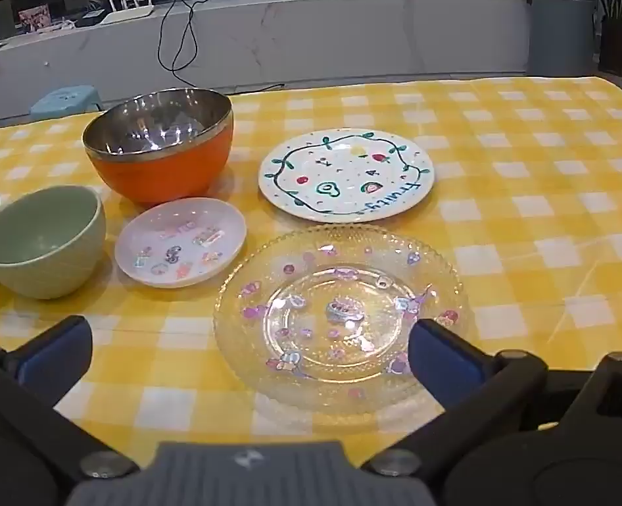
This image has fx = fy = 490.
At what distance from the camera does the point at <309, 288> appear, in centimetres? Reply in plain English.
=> Close to 30.2 cm.
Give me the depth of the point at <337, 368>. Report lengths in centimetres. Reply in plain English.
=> Somewhere near 25.5 cm.
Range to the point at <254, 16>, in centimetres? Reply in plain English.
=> Approximately 146.2 cm.
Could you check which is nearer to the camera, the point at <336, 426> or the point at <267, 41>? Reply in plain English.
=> The point at <336, 426> is the nearer one.
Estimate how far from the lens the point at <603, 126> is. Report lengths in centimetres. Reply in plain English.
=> About 45.2 cm from the camera.
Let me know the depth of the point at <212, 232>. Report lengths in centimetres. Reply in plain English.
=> 34.9 cm.
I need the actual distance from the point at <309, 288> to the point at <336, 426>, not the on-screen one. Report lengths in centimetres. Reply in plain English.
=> About 9.7 cm, straight-line.
